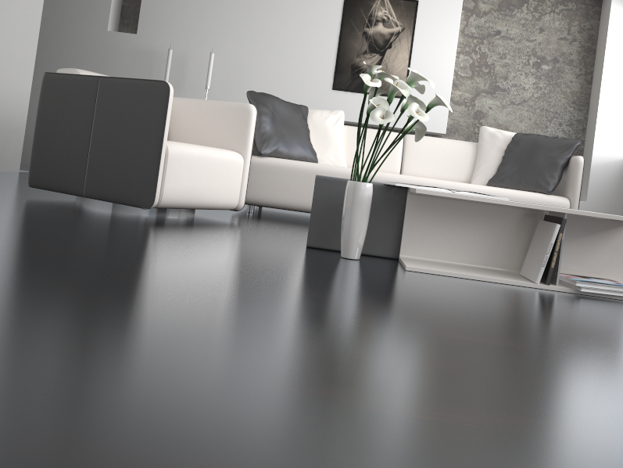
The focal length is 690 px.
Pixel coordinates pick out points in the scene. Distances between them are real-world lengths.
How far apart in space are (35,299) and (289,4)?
233 inches

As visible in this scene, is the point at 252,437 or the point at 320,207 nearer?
the point at 252,437

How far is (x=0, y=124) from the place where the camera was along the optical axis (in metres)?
5.27

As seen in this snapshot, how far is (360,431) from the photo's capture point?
94cm

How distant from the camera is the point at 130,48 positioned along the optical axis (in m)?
6.95

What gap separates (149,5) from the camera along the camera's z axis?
690 cm

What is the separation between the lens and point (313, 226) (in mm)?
2980

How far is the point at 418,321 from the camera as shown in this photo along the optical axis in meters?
1.72

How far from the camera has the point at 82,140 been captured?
3443 millimetres

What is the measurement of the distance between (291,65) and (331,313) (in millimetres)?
5513

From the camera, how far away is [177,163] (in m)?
3.32

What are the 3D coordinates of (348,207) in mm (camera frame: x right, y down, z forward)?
(147, -109, 2754)

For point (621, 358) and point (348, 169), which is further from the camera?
point (348, 169)

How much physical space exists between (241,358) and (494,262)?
1945 mm

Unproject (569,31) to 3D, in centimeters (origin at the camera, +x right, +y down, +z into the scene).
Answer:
(266, -208, 687)

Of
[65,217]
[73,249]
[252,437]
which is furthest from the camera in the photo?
[65,217]

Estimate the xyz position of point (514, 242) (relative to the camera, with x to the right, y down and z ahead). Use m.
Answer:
(0.86, 0.03, 2.91)

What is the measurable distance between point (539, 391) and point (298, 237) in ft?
7.24

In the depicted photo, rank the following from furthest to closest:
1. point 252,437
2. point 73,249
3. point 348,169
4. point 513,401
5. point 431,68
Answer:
point 431,68, point 348,169, point 73,249, point 513,401, point 252,437

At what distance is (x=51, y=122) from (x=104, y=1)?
3.93 metres

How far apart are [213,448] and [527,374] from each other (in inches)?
29.1

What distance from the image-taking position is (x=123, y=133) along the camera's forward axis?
3.31 meters

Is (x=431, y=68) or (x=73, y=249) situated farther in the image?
(x=431, y=68)
